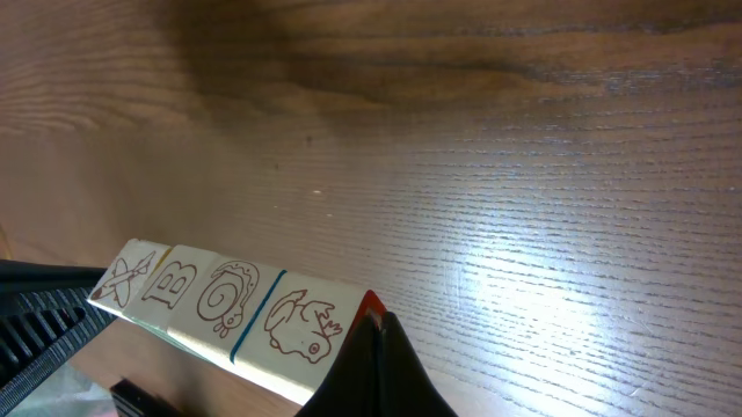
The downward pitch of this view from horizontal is 53 deg.
